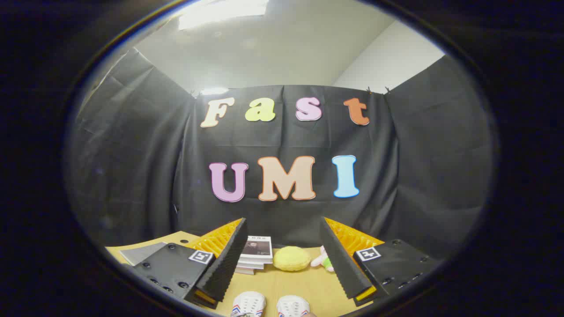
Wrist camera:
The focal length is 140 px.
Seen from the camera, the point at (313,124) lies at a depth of 91.0 centimetres.
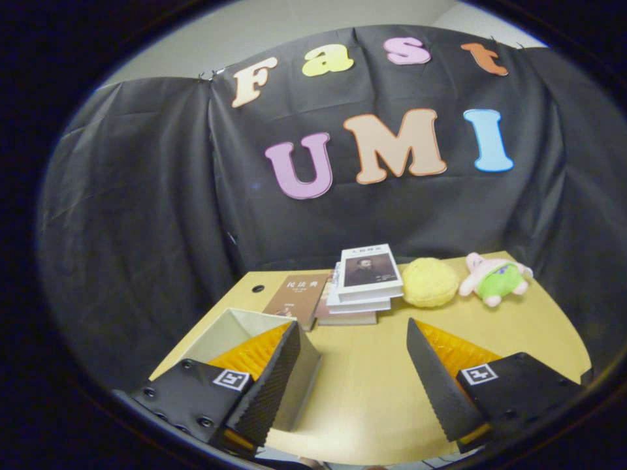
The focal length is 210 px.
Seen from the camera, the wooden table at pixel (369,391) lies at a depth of 27.9 centimetres.
